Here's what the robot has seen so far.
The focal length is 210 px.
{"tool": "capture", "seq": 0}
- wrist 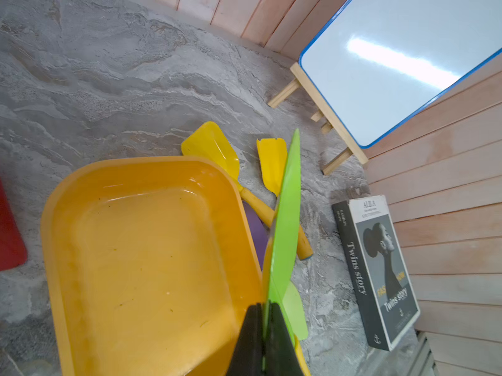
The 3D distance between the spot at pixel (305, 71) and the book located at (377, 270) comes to 38.4 centimetres.
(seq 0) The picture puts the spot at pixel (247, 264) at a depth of 23.8 centimetres.
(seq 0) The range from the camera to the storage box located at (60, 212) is 17.0 centimetres.
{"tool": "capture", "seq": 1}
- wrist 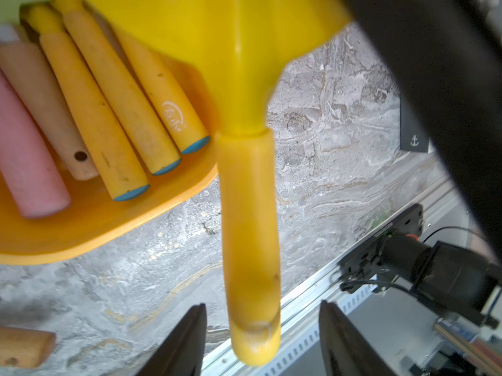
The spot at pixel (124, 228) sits 13.7 centimetres from the camera.
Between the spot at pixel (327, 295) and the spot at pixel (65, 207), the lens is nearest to the spot at pixel (65, 207).
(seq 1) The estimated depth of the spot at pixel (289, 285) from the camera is 29.8 centimetres.
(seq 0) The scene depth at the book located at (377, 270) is 41.1 centimetres.
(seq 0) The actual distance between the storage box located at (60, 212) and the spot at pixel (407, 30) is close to 47.0 centimetres.
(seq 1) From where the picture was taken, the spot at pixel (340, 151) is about 27.7 centimetres away.
